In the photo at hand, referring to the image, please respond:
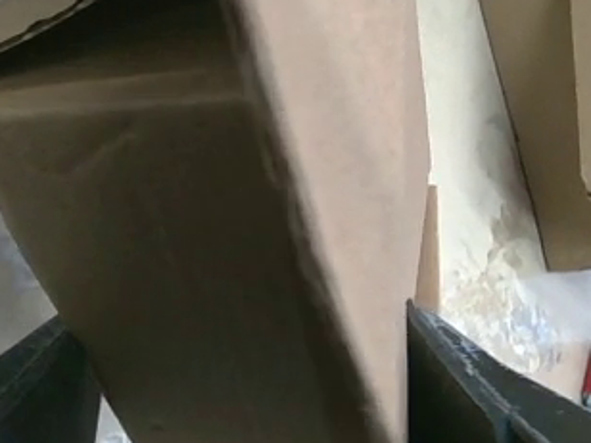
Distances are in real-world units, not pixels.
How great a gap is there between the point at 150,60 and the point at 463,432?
0.191 feet

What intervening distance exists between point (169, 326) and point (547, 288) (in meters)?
0.481

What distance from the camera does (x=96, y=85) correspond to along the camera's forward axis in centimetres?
8.3

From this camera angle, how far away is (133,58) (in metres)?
0.085

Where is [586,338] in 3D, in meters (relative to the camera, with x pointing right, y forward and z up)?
(0.222, 0.588, -0.090)

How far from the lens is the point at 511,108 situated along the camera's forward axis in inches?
21.39

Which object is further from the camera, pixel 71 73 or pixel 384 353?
pixel 384 353

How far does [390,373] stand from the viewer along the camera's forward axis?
0.112 meters

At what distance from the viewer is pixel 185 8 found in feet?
0.297

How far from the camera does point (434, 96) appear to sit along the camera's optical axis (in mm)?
462

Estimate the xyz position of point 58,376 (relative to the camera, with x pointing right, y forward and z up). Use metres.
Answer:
(-0.033, 0.102, -0.021)

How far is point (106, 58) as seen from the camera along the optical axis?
0.087 meters

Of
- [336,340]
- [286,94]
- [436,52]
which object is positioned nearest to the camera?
[286,94]

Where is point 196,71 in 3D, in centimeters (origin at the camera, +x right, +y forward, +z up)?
(-1.0, 7.9, 1.6)

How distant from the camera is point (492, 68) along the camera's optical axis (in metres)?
0.540

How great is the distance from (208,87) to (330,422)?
0.190 ft

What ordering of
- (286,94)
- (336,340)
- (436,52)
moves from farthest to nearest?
(436,52)
(336,340)
(286,94)

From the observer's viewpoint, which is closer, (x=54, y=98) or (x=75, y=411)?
(x=54, y=98)

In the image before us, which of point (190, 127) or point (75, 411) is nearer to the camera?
point (190, 127)

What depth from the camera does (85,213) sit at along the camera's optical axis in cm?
9.6

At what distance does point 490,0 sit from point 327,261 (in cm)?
49.7

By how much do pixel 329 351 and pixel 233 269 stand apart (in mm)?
18

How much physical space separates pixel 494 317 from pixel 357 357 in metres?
0.388
